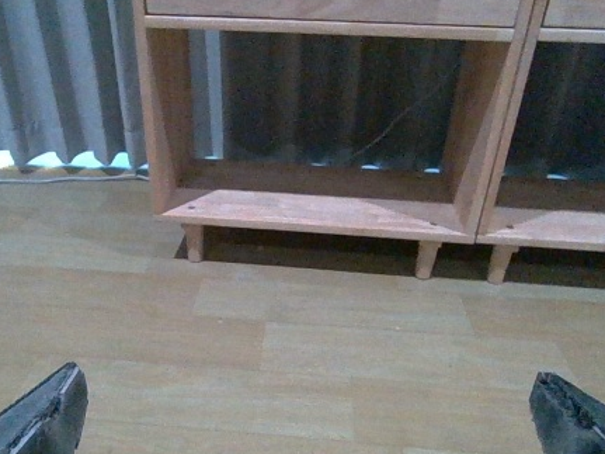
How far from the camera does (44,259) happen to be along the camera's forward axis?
3.566ft

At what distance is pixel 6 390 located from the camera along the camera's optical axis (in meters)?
0.791

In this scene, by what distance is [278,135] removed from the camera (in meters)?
1.294

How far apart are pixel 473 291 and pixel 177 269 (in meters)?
0.573

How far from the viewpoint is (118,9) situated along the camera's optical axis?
3.833 ft

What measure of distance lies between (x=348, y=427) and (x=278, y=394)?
116mm

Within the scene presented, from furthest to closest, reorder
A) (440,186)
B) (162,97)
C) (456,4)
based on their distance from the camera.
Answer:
(440,186)
(162,97)
(456,4)

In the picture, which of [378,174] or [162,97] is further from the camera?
[378,174]

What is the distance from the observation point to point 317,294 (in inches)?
41.15

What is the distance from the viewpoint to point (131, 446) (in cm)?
71.9

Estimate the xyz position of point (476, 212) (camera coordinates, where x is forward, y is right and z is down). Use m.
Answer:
(1.062, 0.318, -0.024)

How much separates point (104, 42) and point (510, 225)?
0.938 metres

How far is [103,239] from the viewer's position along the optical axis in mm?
1160

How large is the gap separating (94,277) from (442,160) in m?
0.762

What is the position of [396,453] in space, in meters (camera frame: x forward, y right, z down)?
(0.747, 0.127, 0.306)

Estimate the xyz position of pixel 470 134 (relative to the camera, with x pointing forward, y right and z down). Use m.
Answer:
(1.077, 0.309, -0.169)

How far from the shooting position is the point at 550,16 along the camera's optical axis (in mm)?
871

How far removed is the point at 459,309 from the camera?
1.034m

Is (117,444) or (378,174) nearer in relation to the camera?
(117,444)

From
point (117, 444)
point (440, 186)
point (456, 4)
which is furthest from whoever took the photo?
point (440, 186)

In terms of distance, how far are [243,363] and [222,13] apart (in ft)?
1.787

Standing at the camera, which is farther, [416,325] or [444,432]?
[416,325]

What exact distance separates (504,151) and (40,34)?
1.014m
